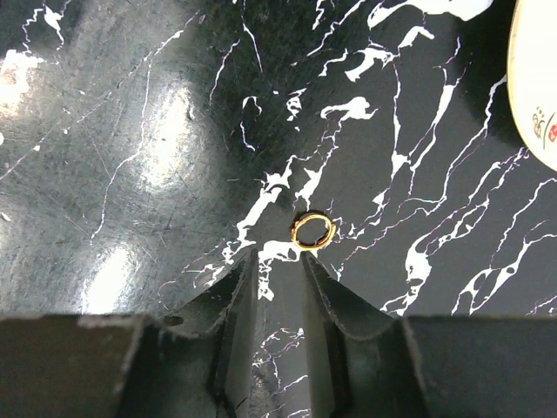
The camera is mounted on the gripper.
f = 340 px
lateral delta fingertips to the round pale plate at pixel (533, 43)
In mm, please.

right by 96

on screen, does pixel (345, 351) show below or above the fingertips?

below

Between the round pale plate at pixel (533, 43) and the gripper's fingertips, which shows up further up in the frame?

the round pale plate at pixel (533, 43)

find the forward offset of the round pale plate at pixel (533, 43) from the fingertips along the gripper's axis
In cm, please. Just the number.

4.8

